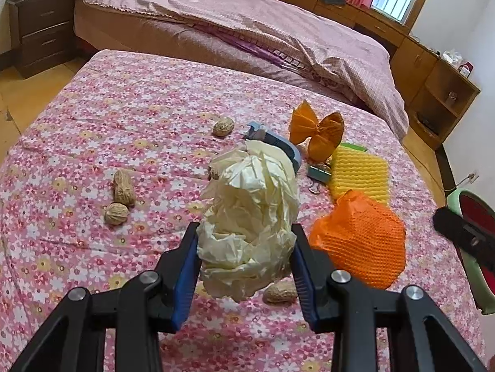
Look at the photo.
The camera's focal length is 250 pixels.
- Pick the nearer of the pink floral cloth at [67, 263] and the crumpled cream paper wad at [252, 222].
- It looks like the crumpled cream paper wad is nearer.
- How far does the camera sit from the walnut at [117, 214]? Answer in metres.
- Estimated at 0.166 metres.
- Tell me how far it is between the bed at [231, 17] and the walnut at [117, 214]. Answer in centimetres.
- Around 97.0 centimetres.
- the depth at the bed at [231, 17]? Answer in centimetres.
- Somewhere near 89.9 centimetres.
